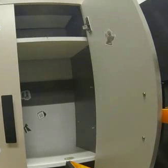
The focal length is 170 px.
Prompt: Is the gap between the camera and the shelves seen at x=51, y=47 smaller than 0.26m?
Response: no

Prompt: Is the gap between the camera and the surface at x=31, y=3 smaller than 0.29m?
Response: no

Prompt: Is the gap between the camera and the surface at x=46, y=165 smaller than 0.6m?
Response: yes

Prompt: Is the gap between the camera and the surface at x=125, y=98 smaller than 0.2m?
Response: no

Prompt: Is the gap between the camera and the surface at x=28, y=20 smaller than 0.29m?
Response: no

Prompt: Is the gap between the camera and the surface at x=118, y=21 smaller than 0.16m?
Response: no

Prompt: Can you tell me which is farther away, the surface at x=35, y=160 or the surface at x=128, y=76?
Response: the surface at x=35, y=160

